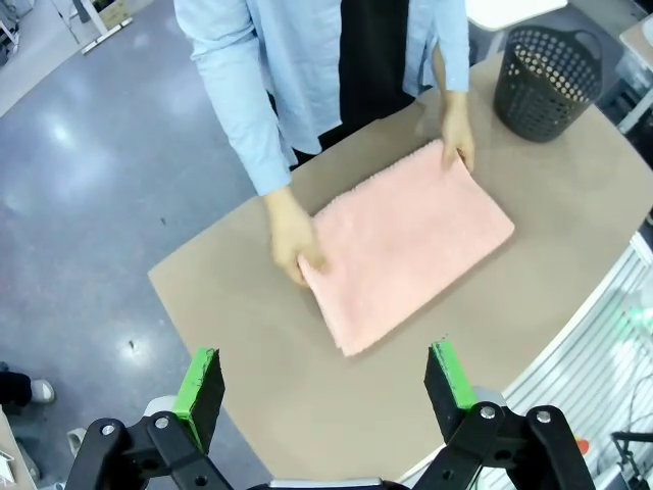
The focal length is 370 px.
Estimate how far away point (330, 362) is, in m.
0.629
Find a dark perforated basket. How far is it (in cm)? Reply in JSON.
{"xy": [554, 102], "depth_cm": 59.8}
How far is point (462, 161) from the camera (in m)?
0.695
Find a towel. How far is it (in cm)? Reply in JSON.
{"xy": [413, 227], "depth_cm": 67.1}
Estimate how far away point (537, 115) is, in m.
0.662
